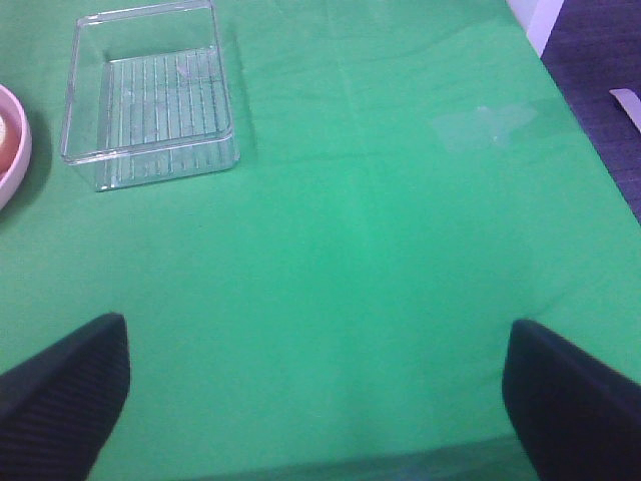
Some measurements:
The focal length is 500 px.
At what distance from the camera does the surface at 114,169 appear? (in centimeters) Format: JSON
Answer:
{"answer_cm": 40.7}
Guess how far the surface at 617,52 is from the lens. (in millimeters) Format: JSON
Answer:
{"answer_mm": 1453}
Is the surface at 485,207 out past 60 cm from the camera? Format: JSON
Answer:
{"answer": false}
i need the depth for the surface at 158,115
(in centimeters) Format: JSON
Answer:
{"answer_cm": 47.1}
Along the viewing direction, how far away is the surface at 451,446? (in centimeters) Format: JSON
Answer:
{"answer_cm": 30.2}
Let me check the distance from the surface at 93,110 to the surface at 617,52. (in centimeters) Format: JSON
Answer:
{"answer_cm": 150.0}
